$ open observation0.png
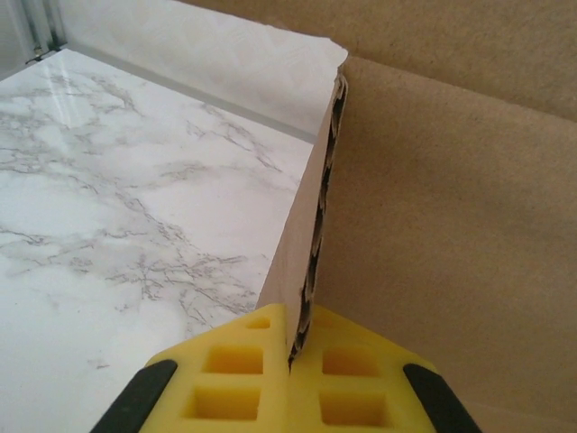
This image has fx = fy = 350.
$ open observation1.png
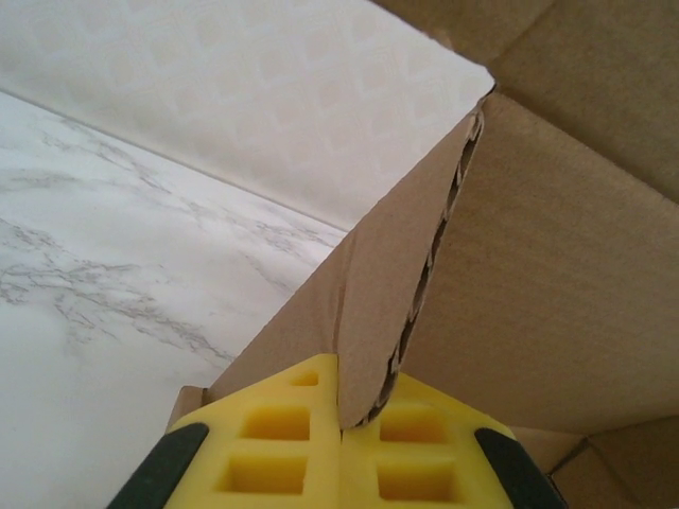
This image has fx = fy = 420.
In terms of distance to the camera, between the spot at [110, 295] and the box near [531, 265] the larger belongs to the spot at [110, 295].
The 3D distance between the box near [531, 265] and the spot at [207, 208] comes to 32 centimetres.
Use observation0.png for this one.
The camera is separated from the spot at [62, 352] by 21 centimetres.
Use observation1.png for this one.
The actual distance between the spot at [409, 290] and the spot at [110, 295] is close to 24 centimetres.
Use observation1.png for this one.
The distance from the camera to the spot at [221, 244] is 34 centimetres.
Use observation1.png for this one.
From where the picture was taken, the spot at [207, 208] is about 38 centimetres away.
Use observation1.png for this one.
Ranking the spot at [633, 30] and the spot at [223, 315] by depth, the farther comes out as the spot at [223, 315].
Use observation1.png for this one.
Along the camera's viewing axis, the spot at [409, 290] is 7 centimetres out.
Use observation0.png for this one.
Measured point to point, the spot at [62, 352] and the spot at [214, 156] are 20 centimetres apart.
